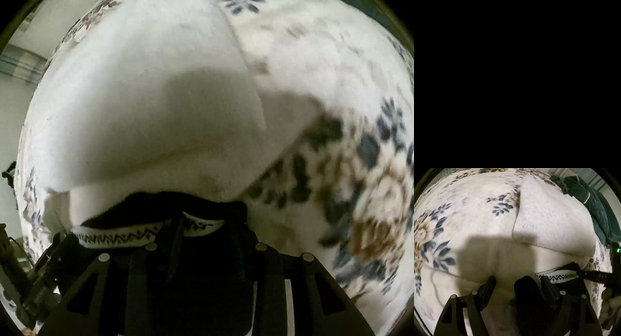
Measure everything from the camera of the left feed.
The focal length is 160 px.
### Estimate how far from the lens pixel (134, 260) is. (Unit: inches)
2.4 inches

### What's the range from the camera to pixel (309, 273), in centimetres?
5.2 centimetres

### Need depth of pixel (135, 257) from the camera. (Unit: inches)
2.5 inches

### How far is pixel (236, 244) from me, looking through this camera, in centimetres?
7.5 centimetres

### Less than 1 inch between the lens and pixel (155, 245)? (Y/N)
N

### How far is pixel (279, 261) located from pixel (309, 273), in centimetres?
1.8 centimetres

